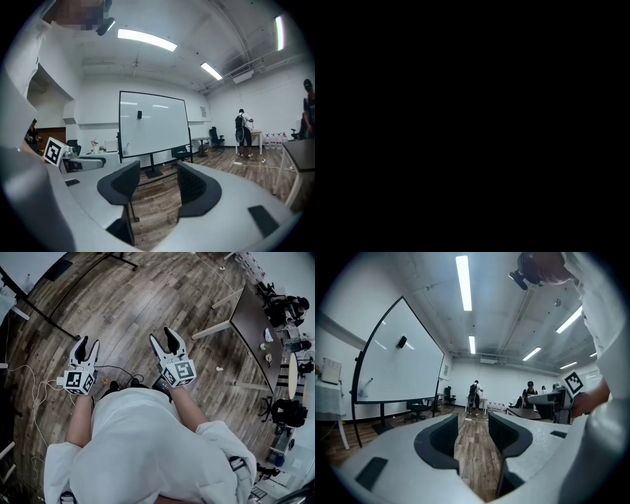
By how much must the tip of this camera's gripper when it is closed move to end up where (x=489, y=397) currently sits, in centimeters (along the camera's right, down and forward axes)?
(101.0, 129.0, 453.6)

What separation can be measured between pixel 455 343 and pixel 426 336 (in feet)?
10.74

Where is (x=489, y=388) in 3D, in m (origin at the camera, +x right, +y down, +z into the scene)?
(1.065, 0.717, 4.771)

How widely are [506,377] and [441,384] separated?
4176 mm

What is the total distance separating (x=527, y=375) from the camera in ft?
15.86

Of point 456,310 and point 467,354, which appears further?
point 467,354

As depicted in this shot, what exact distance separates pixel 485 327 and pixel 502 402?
4.35 m

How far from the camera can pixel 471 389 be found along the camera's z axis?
3292 millimetres

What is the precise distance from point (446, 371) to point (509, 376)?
414.3 cm

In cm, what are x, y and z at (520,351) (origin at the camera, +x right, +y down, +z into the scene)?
(306.8, -165.8, 423.1)

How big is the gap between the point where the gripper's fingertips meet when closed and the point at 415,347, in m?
1.00

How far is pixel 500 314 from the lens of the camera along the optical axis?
2.08 meters

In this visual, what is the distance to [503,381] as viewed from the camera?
483.0 centimetres

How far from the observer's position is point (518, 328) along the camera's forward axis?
8.709 ft

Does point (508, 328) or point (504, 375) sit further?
point (504, 375)

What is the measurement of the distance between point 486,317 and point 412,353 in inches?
107.26

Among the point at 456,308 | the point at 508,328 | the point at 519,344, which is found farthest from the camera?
the point at 519,344

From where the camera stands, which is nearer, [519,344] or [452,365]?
[519,344]

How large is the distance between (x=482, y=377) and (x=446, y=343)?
118.67 inches

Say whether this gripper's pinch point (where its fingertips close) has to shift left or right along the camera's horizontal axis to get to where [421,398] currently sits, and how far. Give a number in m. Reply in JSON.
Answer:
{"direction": "left", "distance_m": 0.757}

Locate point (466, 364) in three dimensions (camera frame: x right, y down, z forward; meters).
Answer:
(-0.512, -0.890, 5.143)

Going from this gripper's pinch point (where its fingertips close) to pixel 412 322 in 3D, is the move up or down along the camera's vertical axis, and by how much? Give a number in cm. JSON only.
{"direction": "up", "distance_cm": 64.4}

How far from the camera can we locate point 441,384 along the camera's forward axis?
3960mm

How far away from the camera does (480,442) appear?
1.30 metres

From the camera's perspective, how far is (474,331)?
9.951 ft

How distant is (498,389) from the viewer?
4.73 meters

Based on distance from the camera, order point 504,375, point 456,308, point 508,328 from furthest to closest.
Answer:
point 504,375
point 508,328
point 456,308
